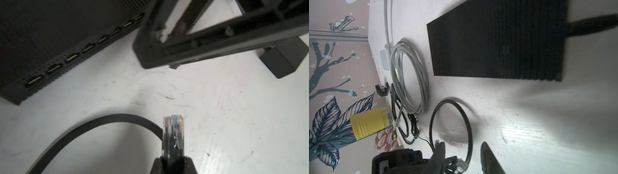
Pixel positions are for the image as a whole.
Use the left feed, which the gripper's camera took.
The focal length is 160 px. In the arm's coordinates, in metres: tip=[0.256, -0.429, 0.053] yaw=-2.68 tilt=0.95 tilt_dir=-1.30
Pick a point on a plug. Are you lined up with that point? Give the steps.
Plug: pixel (173, 135)
Where the gripper would land, going straight down: (170, 166)
Gap right in the image ≈ 0.000 m
Gap up in the image ≈ 0.016 m
Image right, in the arm's axes = (cos(yaw), sin(yaw)) = (cos(-2.68), sin(-2.68)) = (-0.895, -0.445)
Image up, in the arm's axes = (-sin(yaw), cos(yaw)) = (0.445, -0.895)
Move = gap right × image right + gap up × image up = 0.000 × (-0.895, -0.445) + 0.016 × (0.445, -0.895) = (0.007, -0.014) m
New position = tip + move = (0.256, -0.429) + (0.007, -0.014) = (0.263, -0.443) m
Distance to move = √(0.007² + (-0.014)²) = 0.016 m
Lined up (within 0.02 m)? 0.016 < 0.02, so yes
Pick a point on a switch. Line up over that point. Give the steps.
Switch: pixel (44, 28)
Where the gripper would land, going straight down: (170, 166)
Gap right in the image ≈ -0.095 m
Gap up in the image ≈ 0.085 m
Image right, in the arm's axes = (cos(yaw), sin(yaw)) = (cos(-2.68), sin(-2.68)) = (-0.895, -0.445)
Image up, in the arm's axes = (-sin(yaw), cos(yaw)) = (0.445, -0.895)
Move = gap right × image right + gap up × image up = -0.095 × (-0.895, -0.445) + 0.085 × (0.445, -0.895) = (0.123, -0.034) m
New position = tip + move = (0.256, -0.429) + (0.123, -0.034) = (0.379, -0.463) m
Distance to move = √(0.123² + (-0.034)²) = 0.128 m
Already lined up (within 0.02 m)? 0.128 ≥ 0.02, so no
